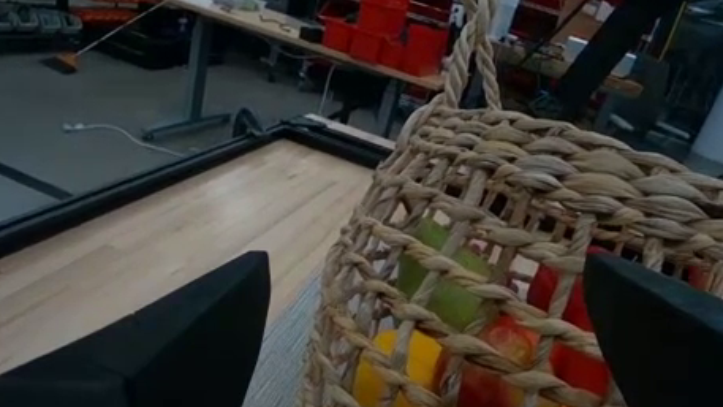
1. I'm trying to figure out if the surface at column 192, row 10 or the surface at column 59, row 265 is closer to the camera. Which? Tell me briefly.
It's the surface at column 59, row 265.
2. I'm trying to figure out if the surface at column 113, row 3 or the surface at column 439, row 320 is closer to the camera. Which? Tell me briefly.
It's the surface at column 439, row 320.
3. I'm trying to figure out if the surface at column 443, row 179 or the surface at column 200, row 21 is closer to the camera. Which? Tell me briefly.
It's the surface at column 443, row 179.
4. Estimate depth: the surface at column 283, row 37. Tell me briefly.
It's roughly 249 centimetres from the lens.
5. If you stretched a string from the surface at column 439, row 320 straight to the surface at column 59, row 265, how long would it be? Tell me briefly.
That's roughly 37 centimetres.
